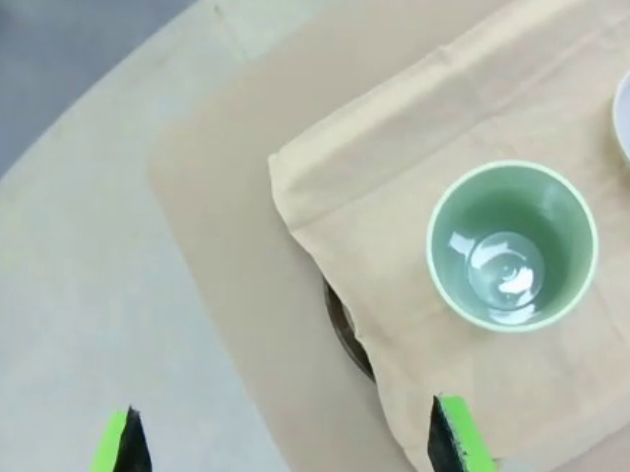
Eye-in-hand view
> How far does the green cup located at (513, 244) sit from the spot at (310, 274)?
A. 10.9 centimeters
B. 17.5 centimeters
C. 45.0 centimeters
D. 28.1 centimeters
B.
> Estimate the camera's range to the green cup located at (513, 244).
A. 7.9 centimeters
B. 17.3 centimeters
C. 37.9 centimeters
C.
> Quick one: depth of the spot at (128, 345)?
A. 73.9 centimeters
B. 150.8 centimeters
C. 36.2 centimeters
B.
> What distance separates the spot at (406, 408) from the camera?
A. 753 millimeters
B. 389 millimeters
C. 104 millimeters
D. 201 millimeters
B.
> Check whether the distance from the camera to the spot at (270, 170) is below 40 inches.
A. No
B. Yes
B.
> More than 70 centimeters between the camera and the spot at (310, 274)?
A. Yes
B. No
B.
